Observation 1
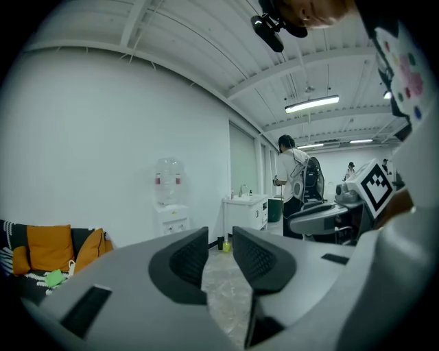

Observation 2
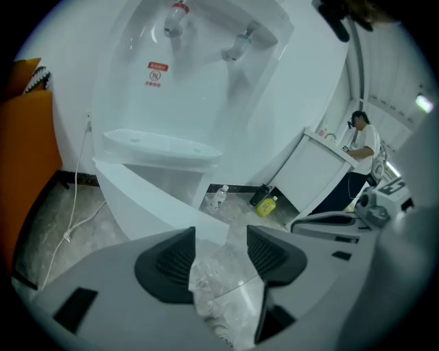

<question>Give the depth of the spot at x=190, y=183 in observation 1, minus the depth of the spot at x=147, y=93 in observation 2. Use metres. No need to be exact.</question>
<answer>1.2 m</answer>
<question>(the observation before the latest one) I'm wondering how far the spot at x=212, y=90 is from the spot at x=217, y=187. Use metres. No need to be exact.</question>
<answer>1.7 m</answer>
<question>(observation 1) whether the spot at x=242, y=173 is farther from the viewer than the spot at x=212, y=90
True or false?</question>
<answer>true</answer>
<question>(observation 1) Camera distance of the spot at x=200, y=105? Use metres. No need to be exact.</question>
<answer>1.5 m</answer>
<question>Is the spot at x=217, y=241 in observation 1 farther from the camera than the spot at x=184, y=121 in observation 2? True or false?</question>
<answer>true</answer>
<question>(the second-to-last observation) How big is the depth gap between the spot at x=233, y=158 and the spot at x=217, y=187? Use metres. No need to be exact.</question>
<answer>0.7 m</answer>
